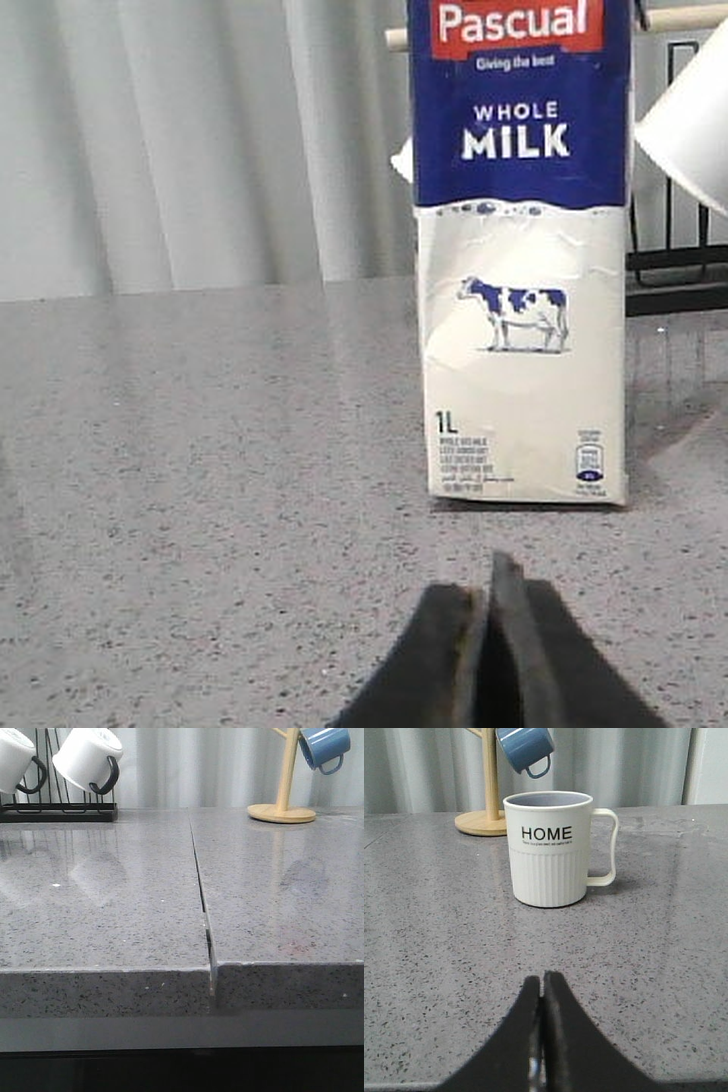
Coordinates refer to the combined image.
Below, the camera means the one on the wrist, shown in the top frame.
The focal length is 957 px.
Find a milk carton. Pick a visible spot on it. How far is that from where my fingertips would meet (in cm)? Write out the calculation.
Where the fingertips would meet: at (481, 701), depth: about 11.6 cm
Milk carton: at (523, 256), depth: about 32.4 cm
Ahead = object depth - fingertip depth = 32.4 - 11.6 = 20.8 cm
Right of the fingertips: about 1.4 cm
Down from the fingertips: about -9.1 cm
Distance = sqrt(ahead^2 + right^2 + down^2) = sqrt(20.8^2 + 1.4^2 + (-9.1)^2) = 22.7 cm
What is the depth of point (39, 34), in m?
0.696
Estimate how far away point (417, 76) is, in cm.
31.2
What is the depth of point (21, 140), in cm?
72.5
